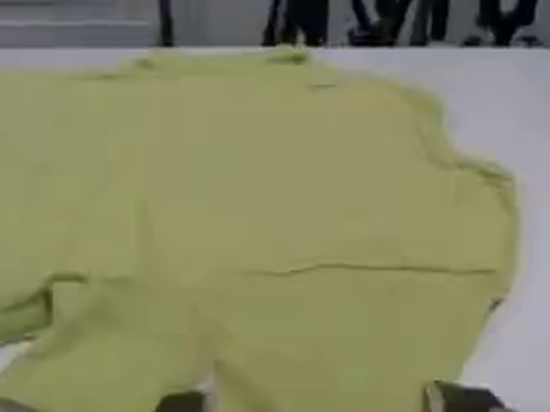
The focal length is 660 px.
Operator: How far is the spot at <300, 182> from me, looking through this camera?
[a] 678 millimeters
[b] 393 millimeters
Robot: b
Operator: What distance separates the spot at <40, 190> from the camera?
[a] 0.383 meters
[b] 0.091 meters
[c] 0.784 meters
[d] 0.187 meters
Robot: a
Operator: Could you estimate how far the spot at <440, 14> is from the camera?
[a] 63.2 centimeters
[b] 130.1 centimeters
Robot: b
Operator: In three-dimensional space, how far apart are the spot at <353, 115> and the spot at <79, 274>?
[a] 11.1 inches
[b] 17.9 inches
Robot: a
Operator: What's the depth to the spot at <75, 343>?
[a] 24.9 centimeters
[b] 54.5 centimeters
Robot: a
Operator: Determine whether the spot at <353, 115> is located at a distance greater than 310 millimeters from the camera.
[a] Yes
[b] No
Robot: a
